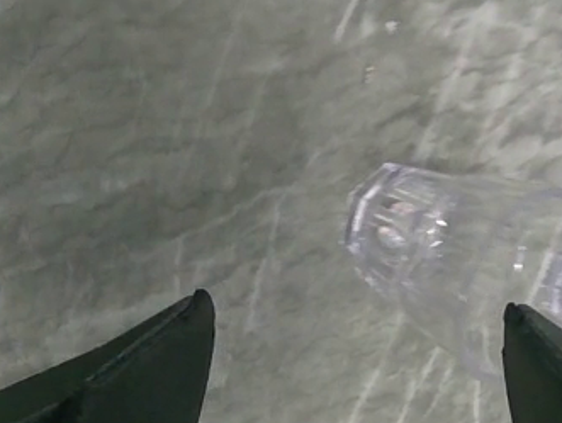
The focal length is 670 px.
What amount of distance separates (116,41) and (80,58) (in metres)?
0.01

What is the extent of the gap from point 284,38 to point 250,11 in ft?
0.04

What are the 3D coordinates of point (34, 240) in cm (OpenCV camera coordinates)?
(-6.5, 0.8, 19.0)

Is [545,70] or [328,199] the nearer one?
[328,199]

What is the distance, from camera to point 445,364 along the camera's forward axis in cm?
29.3

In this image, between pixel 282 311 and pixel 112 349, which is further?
pixel 282 311

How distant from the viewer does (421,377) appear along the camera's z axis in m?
0.29

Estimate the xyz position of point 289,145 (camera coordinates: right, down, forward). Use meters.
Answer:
(0.003, -0.021, 0.220)

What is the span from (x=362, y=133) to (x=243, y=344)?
84 mm

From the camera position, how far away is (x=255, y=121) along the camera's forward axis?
21.2 centimetres

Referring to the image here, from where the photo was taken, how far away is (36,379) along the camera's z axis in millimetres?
103

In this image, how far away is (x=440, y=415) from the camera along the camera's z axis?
0.30 m

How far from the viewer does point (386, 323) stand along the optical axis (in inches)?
10.48

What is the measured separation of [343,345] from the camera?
10.16 inches

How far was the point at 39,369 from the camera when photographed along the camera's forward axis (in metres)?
0.20

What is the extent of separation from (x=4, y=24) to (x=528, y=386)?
0.15m
